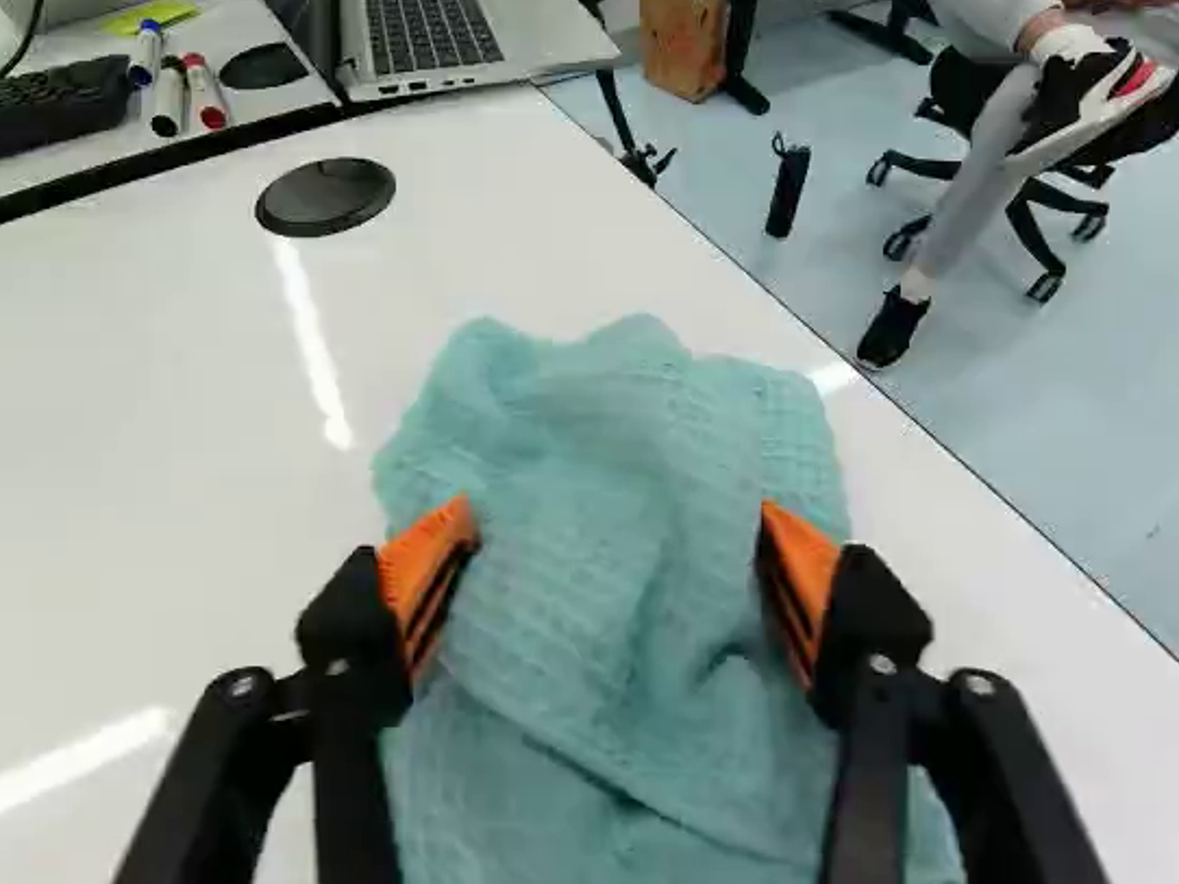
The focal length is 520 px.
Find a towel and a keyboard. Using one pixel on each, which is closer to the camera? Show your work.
Towel: pixel (610, 754), depth ~ 14.1 cm
Keyboard: pixel (425, 18), depth ~ 47.4 cm
Comparison: 14.1 < 47.4
Closer: towel
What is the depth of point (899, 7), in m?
2.324
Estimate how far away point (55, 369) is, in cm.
26.4
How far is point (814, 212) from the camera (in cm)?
164.6
